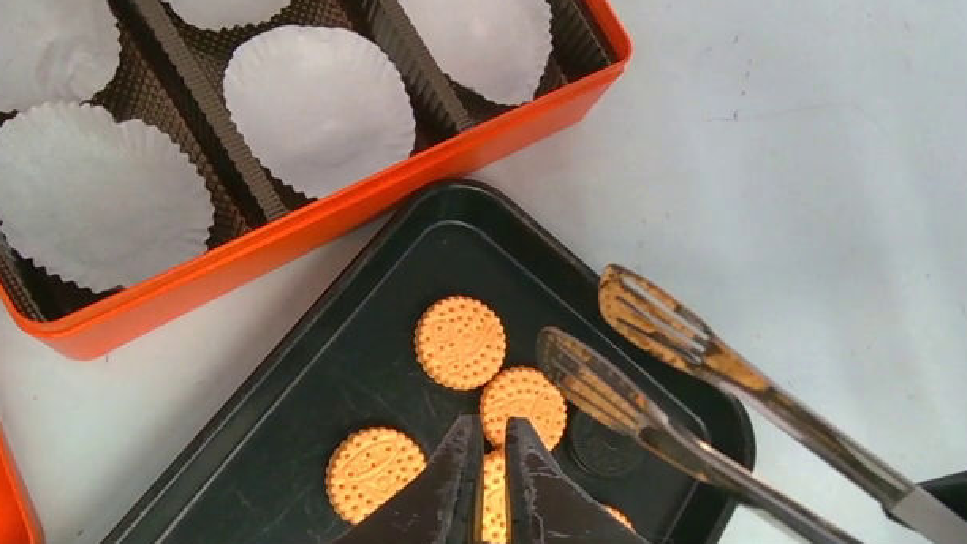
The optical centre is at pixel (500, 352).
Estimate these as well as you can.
Query: Please provide the x, y, z coordinates, in centimetres, of the orange cookie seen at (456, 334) in a frame centered at the closed fingertips of the gripper and aligned with the camera (x right, y down, z forward).
Result: (-2.1, -2.6, 20.3)
